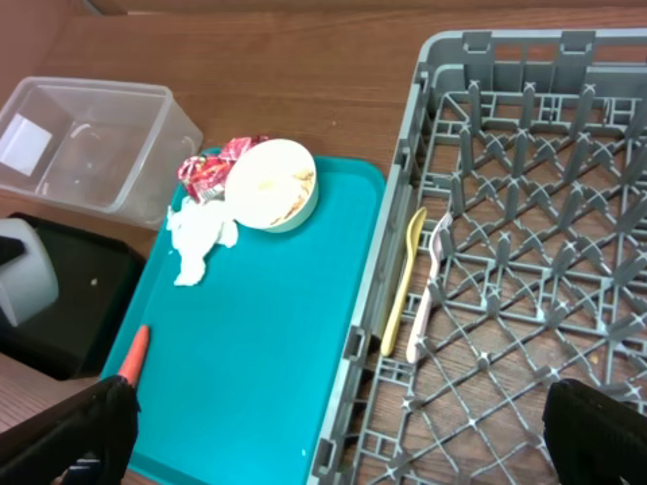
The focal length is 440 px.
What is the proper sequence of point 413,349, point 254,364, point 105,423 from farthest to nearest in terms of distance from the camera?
point 254,364, point 413,349, point 105,423

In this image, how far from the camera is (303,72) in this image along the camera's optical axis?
64.6cm

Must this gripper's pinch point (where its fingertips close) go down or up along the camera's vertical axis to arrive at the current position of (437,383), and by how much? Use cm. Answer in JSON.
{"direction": "down", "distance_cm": 10.4}

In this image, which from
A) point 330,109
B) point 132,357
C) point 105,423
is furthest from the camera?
point 330,109

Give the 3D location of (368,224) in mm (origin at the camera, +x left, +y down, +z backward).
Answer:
(-54, -22, -517)

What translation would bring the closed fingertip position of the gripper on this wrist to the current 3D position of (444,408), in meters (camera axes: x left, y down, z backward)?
(-0.113, 0.126, -0.322)

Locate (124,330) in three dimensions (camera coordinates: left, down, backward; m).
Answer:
(0.254, 0.113, -0.568)

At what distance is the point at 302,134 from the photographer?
1.984 feet

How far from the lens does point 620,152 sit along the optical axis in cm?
44.5

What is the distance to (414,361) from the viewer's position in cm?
41.5

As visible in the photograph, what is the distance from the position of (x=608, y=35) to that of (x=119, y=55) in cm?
78.1

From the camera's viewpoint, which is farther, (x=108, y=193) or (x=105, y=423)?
(x=108, y=193)

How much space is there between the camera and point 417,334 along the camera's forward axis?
410mm

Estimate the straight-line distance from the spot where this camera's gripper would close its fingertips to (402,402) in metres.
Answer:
0.365

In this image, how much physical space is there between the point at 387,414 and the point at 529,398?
13.4 centimetres

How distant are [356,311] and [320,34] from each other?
0.470m

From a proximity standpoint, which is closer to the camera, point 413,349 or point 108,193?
point 413,349

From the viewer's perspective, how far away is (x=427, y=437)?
0.413m

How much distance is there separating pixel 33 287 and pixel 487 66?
534mm

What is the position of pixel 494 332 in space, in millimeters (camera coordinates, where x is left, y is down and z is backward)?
(-169, 89, -425)

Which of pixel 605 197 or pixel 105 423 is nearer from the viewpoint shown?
pixel 105 423

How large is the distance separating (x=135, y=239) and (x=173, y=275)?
100mm

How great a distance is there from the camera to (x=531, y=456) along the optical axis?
379mm

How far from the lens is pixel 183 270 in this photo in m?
0.572

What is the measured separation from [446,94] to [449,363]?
30.3cm

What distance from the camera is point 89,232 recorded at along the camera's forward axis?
673 millimetres

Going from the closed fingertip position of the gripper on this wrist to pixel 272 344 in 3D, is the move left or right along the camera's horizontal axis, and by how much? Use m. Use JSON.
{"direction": "left", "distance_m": 0.061}
